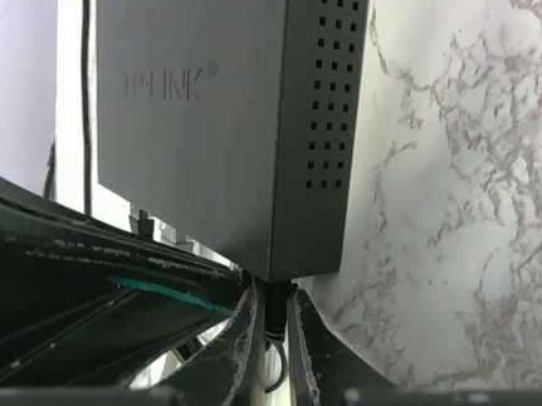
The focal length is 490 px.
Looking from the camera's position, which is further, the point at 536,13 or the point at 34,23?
the point at 34,23

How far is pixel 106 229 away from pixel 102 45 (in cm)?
12.3

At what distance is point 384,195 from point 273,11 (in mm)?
52

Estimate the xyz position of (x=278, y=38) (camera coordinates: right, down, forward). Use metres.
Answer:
(0.002, -0.038, 0.116)

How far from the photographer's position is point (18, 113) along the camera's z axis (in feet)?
1.57

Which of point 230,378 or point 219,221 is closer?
point 230,378

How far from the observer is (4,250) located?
0.361 feet

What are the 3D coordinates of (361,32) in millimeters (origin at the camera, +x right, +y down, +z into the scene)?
(23, -42, 124)

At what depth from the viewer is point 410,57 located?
4.60 inches

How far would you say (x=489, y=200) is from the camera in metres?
0.10

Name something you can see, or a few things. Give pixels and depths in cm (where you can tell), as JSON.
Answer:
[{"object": "switch", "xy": [200, 93], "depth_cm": 15.1}, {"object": "thin black cable", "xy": [83, 79]}]

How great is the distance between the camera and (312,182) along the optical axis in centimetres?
12.6

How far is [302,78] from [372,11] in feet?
0.09

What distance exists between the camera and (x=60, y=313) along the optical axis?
0.12m

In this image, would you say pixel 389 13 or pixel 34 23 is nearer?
pixel 389 13

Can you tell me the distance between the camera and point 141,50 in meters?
0.19

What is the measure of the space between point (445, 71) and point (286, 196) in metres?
0.05

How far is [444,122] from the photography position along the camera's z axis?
10.9cm
